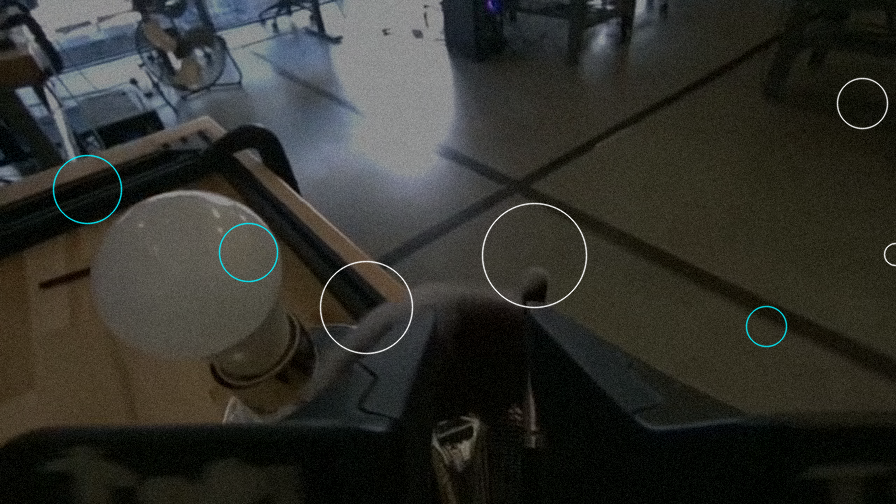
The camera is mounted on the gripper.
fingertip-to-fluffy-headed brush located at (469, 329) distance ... 12 millimeters
